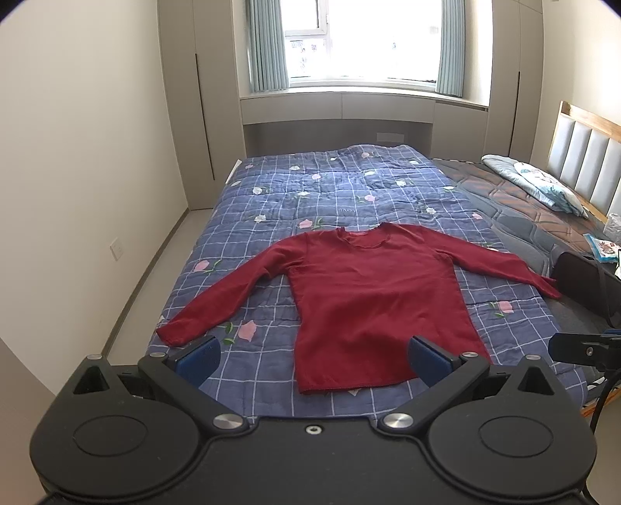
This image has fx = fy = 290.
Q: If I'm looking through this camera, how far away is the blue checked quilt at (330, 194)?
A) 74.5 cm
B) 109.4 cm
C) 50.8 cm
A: B
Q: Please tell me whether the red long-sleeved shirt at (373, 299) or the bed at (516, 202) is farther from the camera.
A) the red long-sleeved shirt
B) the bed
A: B
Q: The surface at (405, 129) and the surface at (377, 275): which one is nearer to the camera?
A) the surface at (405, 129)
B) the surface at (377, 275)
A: B
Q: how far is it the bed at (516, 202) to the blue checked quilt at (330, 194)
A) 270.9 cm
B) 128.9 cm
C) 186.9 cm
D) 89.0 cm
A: D
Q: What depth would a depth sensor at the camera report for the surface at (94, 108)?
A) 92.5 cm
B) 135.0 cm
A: A
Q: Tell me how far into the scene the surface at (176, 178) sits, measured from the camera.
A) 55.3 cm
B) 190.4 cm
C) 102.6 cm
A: B
